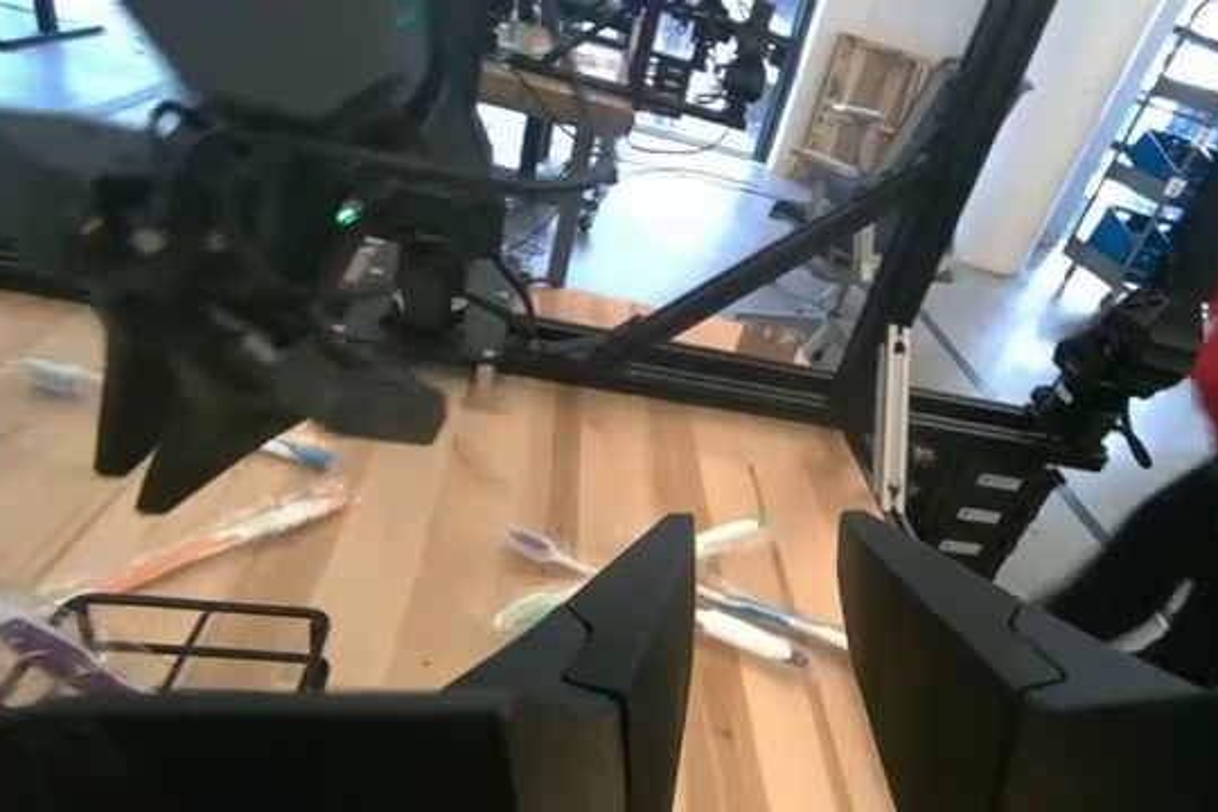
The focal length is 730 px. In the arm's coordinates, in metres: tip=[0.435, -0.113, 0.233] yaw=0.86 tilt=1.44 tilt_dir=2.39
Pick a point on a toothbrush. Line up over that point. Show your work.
Toothbrush: pixel (39, 643)
Going straight down, the gripper lands: below the picture
Offset right in the picture ≈ -0.157 m
Offset up in the picture ≈ 0.051 m
Picture right, in the arm's axes = (cos(yaw), sin(yaw)) = (cos(0.86), sin(0.86)) = (0.652, 0.758)
Picture up, in the arm's axes = (-sin(yaw), cos(yaw)) = (-0.758, 0.652)
Move = offset right × picture right + offset up × picture up = -0.157 × (0.652, 0.758) + 0.051 × (-0.758, 0.652) = (-0.141, -0.086) m
Target = tip + move = (0.435, -0.113) + (-0.141, -0.086) = (0.294, -0.199) m
Length of the move = √((-0.141)² + (-0.086)²) = 0.165 m
Lined up already (within 0.02 m)? 0.165 ≥ 0.02, so no
